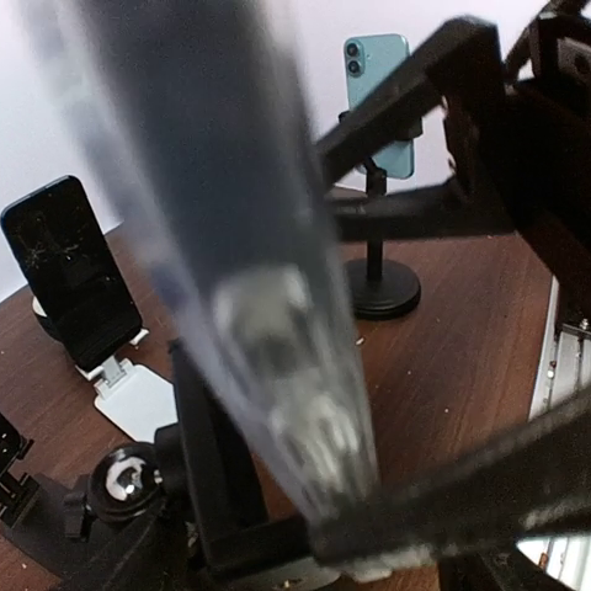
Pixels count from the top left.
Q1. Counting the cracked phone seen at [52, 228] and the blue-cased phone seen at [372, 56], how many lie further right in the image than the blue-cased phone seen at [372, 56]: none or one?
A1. none

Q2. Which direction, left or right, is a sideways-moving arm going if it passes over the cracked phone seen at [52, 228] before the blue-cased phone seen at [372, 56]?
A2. right

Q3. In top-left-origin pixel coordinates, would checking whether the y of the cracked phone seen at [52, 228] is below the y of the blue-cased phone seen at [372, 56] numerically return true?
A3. no

